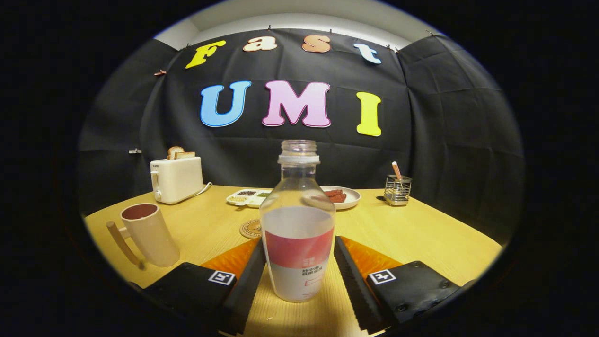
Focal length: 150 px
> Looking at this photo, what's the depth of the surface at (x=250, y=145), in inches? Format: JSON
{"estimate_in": 28.3}
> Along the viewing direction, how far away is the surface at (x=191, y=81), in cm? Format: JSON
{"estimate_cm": 67.2}
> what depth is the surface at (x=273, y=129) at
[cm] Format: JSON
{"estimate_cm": 71.0}
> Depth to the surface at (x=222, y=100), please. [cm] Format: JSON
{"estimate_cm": 69.4}
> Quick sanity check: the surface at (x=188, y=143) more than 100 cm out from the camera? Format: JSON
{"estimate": false}
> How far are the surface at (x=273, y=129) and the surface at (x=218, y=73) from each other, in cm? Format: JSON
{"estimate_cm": 58.6}
